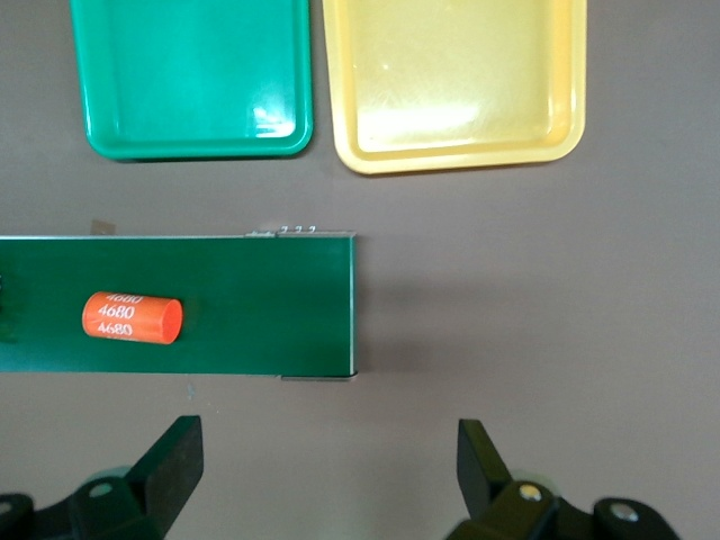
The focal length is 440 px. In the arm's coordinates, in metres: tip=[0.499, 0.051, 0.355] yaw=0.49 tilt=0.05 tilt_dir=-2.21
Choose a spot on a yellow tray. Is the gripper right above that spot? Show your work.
Yellow tray: at (443, 83)
Spot straight below the gripper: (364, 281)
Error right in the picture ~ 0.090 m
Error up in the picture ~ 0.220 m
Picture right, in the arm's axes = (cos(yaw), sin(yaw)) = (cos(0.49), sin(0.49)) = (0.882, 0.471)
Picture up, in the arm's axes = (-sin(yaw), cos(yaw)) = (-0.471, 0.882)
Move = error right * picture right + error up * picture up = 0.090 * (0.882, 0.471) + 0.220 * (-0.471, 0.882) = (-0.024, 0.236) m
Goal = tip + move = (0.499, 0.051) + (-0.024, 0.236) = (0.475, 0.287) m
Distance to move = sqrt((-0.024)**2 + 0.236**2) = 0.237 m
Lined up (within 0.02 m)? 0.237 >= 0.02, so no
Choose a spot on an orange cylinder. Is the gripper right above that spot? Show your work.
Orange cylinder: at (114, 315)
Spot straight below the gripper: (364, 281)
Error right in the picture ~ -0.250 m
Error up in the picture ~ -0.020 m
Picture right, in the arm's axes = (cos(yaw), sin(yaw)) = (cos(0.49), sin(0.49)) = (0.882, 0.471)
Picture up, in the arm's axes = (-sin(yaw), cos(yaw)) = (-0.471, 0.882)
Move = error right * picture right + error up * picture up = -0.250 * (0.882, 0.471) + (-0.020) * (-0.471, 0.882) = (-0.211, -0.135) m
Goal = tip + move = (0.499, 0.051) + (-0.211, -0.135) = (0.288, -0.084) m
Distance to move = sqrt((-0.211)**2 + (-0.135)**2) = 0.250 m
Lined up (within 0.02 m)? 0.250 >= 0.02, so no
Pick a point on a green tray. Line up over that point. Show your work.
Green tray: at (266, 300)
Spot straight below the gripper: (364, 281)
Error right in the picture ~ -0.101 m
Error up in the picture ~ -0.011 m
Picture right, in the arm's axes = (cos(yaw), sin(yaw)) = (cos(0.49), sin(0.49)) = (0.882, 0.471)
Picture up, in the arm's axes = (-sin(yaw), cos(yaw)) = (-0.471, 0.882)
Move = error right * picture right + error up * picture up = -0.101 * (0.882, 0.471) + (-0.011) * (-0.471, 0.882) = (-0.084, -0.057) m
Goal = tip + move = (0.499, 0.051) + (-0.084, -0.057) = (0.415, -0.006) m
Distance to move = sqrt((-0.084)**2 + (-0.057)**2) = 0.102 m
Lined up before moving (within 0.02 m)? 0.102 >= 0.02, so no
